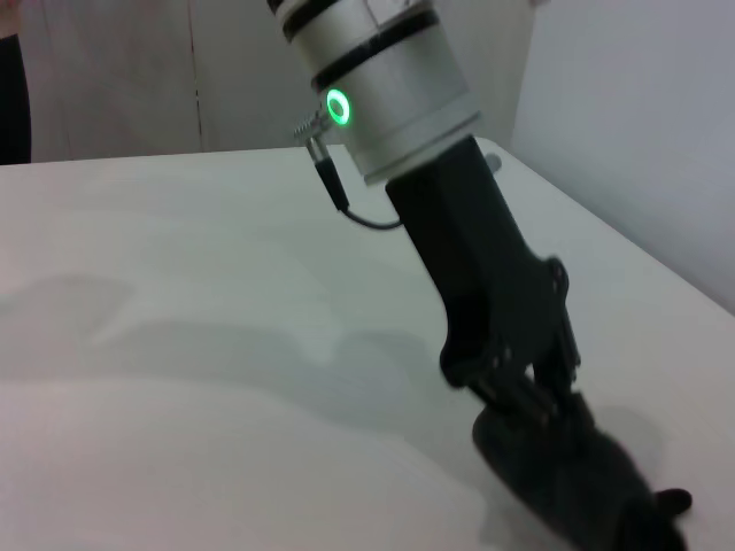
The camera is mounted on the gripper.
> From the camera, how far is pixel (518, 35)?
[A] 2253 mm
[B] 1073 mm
[B]
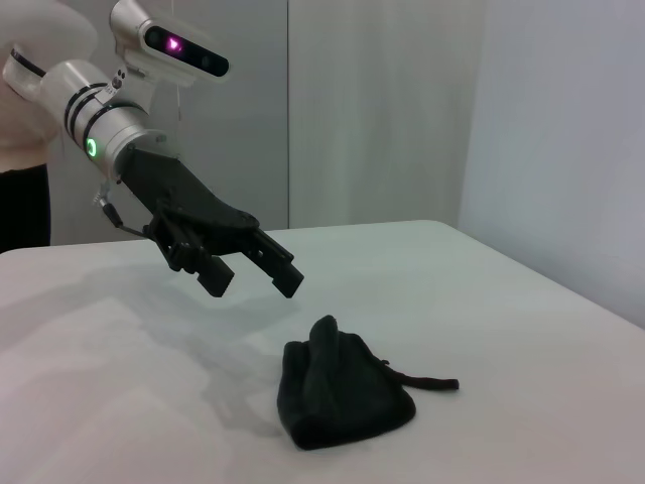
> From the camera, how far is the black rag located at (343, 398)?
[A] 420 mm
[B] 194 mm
[A]
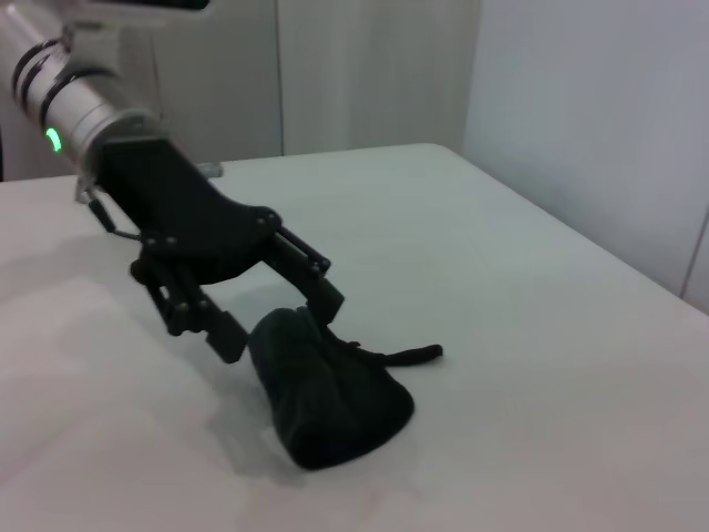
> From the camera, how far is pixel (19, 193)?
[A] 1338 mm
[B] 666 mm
[B]
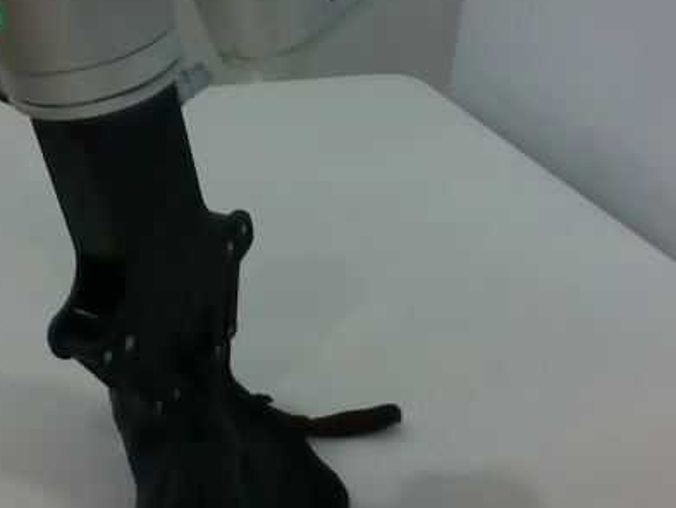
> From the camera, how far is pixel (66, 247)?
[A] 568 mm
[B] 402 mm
[A]
